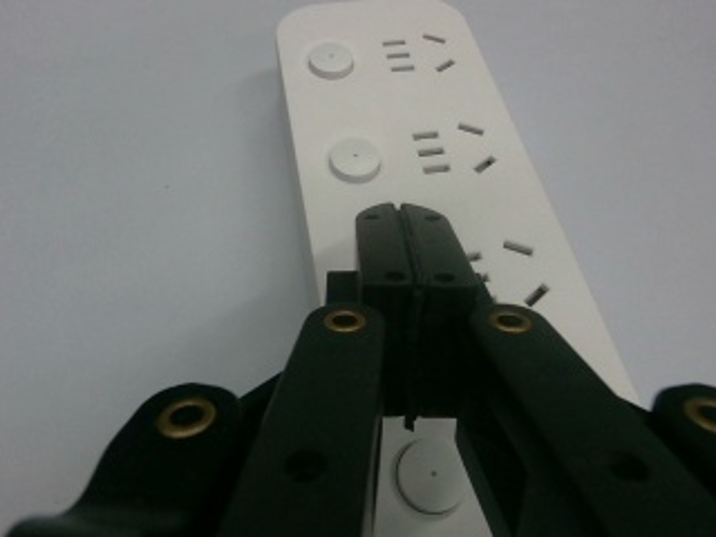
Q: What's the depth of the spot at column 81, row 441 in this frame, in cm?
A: Around 13.1 cm
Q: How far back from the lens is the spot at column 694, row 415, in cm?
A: Around 6.0 cm
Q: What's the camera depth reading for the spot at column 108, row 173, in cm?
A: Around 17.4 cm
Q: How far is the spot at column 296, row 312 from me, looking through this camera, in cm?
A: Around 15.1 cm
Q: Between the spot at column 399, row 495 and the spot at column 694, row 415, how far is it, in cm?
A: Around 5.2 cm
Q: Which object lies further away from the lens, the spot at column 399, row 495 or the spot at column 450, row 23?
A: The spot at column 450, row 23
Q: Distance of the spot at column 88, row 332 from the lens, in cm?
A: Around 14.6 cm
